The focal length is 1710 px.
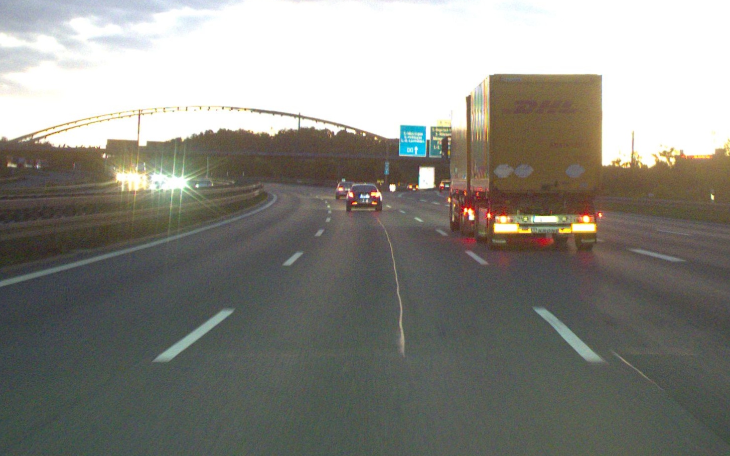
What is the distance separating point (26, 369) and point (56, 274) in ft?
47.4

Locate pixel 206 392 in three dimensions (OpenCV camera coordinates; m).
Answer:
(-1.17, 1.20, 12.60)

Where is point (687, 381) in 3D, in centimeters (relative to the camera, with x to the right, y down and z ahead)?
(246, 117, 1300)

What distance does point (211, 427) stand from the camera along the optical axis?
10854 millimetres

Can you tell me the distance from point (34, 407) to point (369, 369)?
322 centimetres

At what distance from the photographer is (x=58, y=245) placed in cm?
3663

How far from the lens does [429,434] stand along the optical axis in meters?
10.5

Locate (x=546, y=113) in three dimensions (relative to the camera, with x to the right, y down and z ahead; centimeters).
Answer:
(396, -248, 3705)

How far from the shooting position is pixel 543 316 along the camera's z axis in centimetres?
1897

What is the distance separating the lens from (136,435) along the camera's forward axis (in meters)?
10.3

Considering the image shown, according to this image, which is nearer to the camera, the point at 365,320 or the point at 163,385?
the point at 163,385

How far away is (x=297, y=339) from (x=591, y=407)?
17.9 feet

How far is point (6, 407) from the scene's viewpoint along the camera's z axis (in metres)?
11.7

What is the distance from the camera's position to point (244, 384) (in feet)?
43.2

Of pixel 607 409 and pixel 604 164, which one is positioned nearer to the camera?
pixel 607 409

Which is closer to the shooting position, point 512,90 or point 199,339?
point 199,339

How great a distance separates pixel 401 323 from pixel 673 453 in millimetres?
8821

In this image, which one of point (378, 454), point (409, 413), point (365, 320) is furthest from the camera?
point (365, 320)

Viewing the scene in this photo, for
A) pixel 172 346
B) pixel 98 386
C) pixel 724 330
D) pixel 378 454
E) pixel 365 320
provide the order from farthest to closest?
pixel 365 320 > pixel 724 330 > pixel 172 346 > pixel 98 386 > pixel 378 454

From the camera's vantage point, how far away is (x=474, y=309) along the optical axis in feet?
67.0

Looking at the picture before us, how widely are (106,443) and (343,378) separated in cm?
363

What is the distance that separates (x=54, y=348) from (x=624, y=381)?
5681mm

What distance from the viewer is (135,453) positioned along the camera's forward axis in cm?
973
